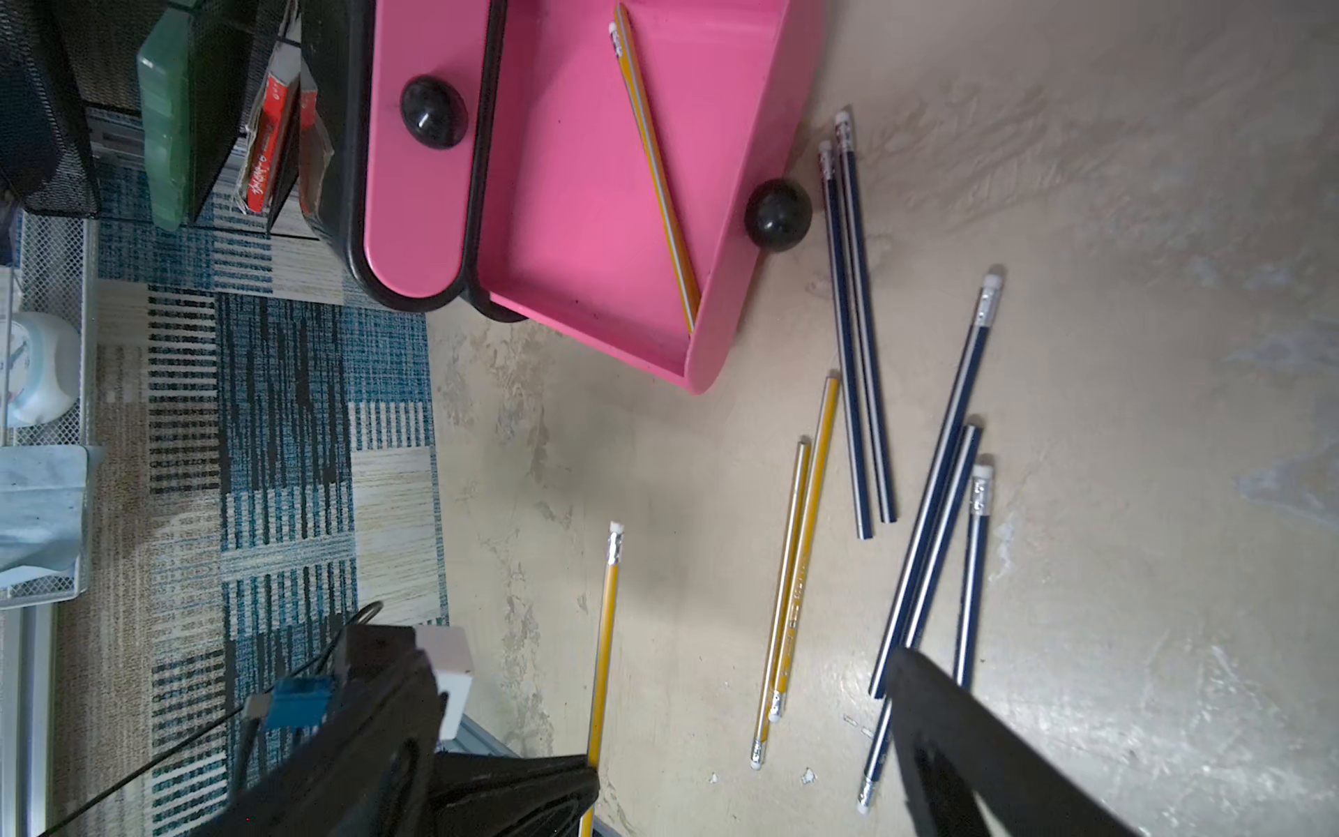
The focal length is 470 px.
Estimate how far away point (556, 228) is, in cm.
31.3
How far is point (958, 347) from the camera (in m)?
0.207
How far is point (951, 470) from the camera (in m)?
0.208
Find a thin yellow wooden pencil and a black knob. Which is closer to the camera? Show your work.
Thin yellow wooden pencil: pixel (802, 448), depth ≈ 26.1 cm
Black knob: pixel (434, 114), depth ≈ 23.4 cm
Comparison: 23.4 < 26.1
Closer to the camera: black knob
